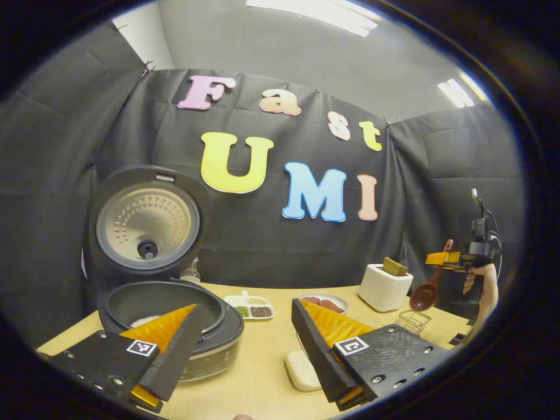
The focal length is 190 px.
<question>So how far is the rice cooker seen at x=222, y=342 from the white toaster seen at x=383, y=287? Measure in inches.</question>
<answer>26.4 inches</answer>
<question>please estimate depth for the rice cooker seen at x=222, y=342
Measure in inches.</question>
<answer>7.6 inches</answer>
<question>How much further from the camera does pixel x=214, y=104 appear to be than pixel x=122, y=274? Measure in inches.</question>
<answer>23.2 inches</answer>
<question>How far from the camera would you say the white toaster seen at x=383, y=287 is? Measure in inches.</question>
<answer>24.1 inches</answer>
<question>Please determine how far apart pixel x=214, y=104 and pixel x=338, y=95 are. Measure in inches.</question>
<answer>42.5 inches</answer>
<question>Please report the distance between the lens and pixel x=338, y=95. Measure in inches.</question>
<answer>50.1 inches</answer>
<question>Which lies at a shorter distance from the camera: pixel x=309, y=343 or pixel x=141, y=247?</question>
<answer>pixel x=309, y=343</answer>
